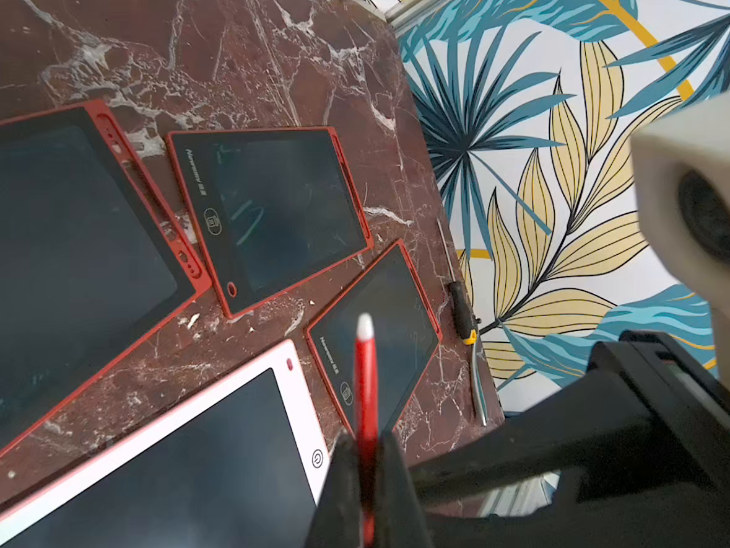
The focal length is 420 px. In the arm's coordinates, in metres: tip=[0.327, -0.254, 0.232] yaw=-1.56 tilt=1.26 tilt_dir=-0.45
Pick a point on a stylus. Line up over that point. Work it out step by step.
Stylus: pixel (373, 426)
Where the gripper would land: (19, 470)
Gap right in the image ≈ -0.012 m, after correcting for the viewing angle (in raw pixels, the point is right of the landing spot)
Gap up in the image ≈ 0.003 m
Image right, in the arm's axes = (cos(yaw), sin(yaw)) = (cos(-1.56), sin(-1.56)) = (0.011, -1.000)
Image up, in the arm's axes = (-sin(yaw), cos(yaw)) = (1.000, 0.011)
Move = gap right · image right + gap up · image up = -0.012 · (0.011, -1.000) + 0.003 · (1.000, 0.011) = (0.003, 0.012) m
New position = tip + move = (0.327, -0.254) + (0.003, 0.012) = (0.330, -0.242) m
Distance to move = √(0.003² + 0.012²) = 0.012 m
Lined up before moving (within 0.02 m)? 0.012 < 0.02, so yes
